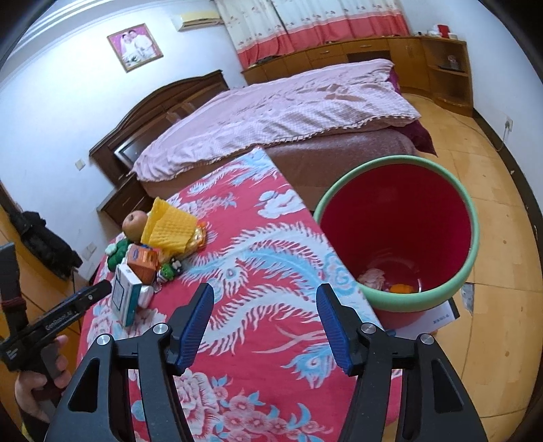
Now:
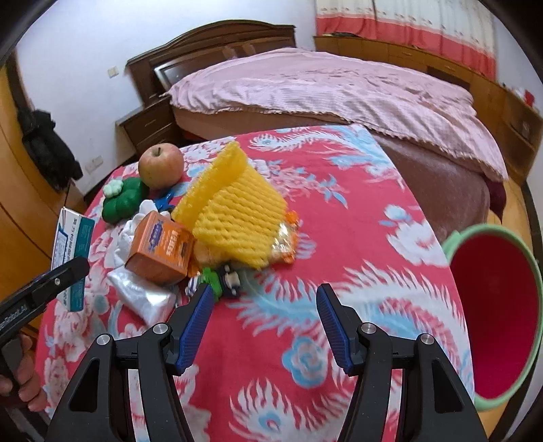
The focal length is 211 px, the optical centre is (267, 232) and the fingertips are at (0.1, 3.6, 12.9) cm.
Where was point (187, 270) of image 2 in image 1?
[155, 268]
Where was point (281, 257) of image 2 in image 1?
[197, 244]
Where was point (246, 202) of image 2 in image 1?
[171, 223]
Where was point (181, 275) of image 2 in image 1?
[152, 270]
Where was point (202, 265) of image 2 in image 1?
[161, 263]
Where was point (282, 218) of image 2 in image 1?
[195, 226]
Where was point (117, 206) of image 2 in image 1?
[116, 258]
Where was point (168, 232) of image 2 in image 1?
[142, 252]
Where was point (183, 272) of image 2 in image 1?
[153, 268]
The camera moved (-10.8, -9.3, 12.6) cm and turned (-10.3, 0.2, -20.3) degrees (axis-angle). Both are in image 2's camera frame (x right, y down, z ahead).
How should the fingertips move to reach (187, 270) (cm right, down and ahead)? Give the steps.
Same point in image 1: (155, 268)
Lens distortion: significant, but it mostly cancels in the depth
Corrected for the turn = (155, 268) rotated by (10.3, -0.2, 20.3) degrees = (155, 189)
Parallax in y = 189 - 270 = -81 px
Pixels from centre = 189 - 232 = -43 px
Depth = (focal length * move down - pixels from centre * move ahead) / parallax = (211 * (-9.3) - (-43) * 12.6) / (-81) = (-1962.3 - (-541.8)) / (-81) = -1420.5 / (-81) = 17.5 cm
Right of the camera: about -7.0 cm
Down from the camera: about 3.3 cm
Offset = (right, down, depth) - fingertips = (-7.0, 3.3, 17.5) - (0.1, 3.6, 12.9) = (-7.1, -0.3, 4.6) cm
Between the fingers? no
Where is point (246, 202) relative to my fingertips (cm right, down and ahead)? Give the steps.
Same point in image 1: (171, 223)
Lens distortion: too large to triangulate
Depth: about 15.7 cm
Right of the camera = (x - centre x) * depth / focal length = (246 - 267) * 15.7 / 211 = -1.6 cm
Down from the camera = (y - centre y) * depth / focal length = (202 - 232) * 15.7 / 211 = -2.2 cm
Offset = (right, down, depth) - fingertips = (-1.6, -2.2, 15.7) - (0.1, 3.6, 12.9) = (-1.7, -5.8, 2.8) cm
Between the fingers? no
